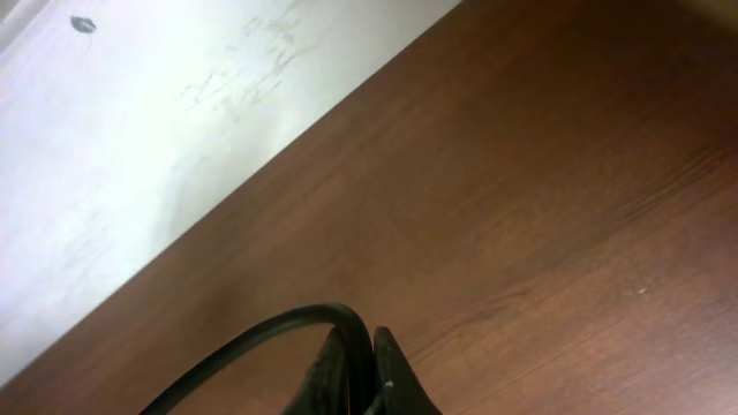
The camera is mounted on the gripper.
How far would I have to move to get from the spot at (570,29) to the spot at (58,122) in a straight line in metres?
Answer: 0.683
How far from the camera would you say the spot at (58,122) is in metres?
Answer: 0.448
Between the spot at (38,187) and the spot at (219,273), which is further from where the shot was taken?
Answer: spot at (219,273)
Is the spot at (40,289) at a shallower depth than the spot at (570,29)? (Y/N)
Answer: N
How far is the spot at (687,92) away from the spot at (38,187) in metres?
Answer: 0.834
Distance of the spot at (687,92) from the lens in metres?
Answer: 0.443
